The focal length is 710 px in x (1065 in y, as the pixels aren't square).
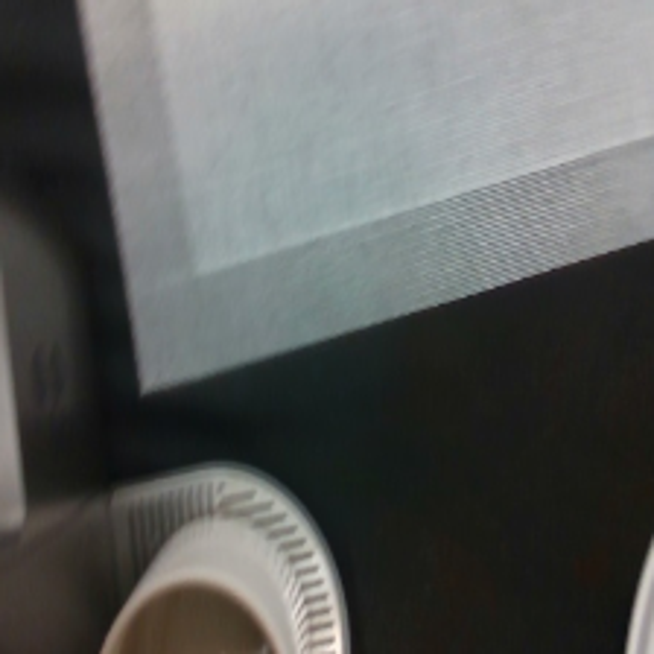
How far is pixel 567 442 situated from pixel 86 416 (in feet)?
0.93

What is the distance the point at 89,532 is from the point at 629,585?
1.041 ft

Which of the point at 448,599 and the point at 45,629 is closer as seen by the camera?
the point at 45,629

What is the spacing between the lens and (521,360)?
1.456ft

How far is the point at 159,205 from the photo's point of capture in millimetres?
438

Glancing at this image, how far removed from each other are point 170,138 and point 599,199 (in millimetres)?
265

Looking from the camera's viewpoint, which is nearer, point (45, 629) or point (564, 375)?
point (45, 629)

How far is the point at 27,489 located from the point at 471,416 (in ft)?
0.83

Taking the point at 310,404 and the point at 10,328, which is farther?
the point at 310,404

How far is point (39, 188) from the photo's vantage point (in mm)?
433

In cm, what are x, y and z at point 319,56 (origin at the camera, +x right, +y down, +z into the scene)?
(-1.1, -11.1, 44.3)

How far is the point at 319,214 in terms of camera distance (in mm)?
442

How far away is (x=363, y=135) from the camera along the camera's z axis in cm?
44.3

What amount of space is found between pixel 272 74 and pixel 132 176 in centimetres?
9.5

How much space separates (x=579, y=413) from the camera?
44.4cm

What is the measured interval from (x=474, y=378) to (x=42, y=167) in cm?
27.5

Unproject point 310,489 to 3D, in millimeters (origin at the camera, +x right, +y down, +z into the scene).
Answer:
(-16, 66, 439)

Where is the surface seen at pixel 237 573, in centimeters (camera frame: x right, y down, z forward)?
(-4.8, 7.9, 34.8)

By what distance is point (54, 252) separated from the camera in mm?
383

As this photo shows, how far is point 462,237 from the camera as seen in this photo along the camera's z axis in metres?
0.44

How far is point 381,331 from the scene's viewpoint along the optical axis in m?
0.44
